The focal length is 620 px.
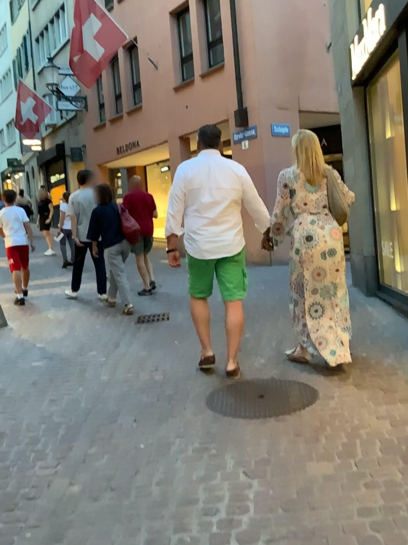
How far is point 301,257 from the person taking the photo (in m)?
4.32

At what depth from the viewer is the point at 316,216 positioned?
169 inches

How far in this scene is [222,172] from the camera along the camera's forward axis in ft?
14.0

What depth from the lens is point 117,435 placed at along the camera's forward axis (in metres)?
3.56

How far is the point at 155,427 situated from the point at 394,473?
143 centimetres

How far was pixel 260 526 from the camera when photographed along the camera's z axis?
8.09 ft

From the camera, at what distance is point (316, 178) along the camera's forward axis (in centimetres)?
431

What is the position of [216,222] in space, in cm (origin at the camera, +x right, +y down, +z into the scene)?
(9, -34, 426)

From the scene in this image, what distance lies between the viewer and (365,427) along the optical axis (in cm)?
330

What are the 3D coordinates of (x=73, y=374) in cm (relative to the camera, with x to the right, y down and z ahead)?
(-100, 78, 486)

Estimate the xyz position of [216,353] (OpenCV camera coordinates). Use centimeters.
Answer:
(9, 59, 459)

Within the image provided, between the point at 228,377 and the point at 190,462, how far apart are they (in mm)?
1362

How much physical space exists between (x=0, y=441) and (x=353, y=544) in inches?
84.7

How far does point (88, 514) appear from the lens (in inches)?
107

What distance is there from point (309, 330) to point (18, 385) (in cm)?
215

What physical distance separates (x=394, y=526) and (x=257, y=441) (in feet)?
3.38

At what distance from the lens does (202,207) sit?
14.0 ft
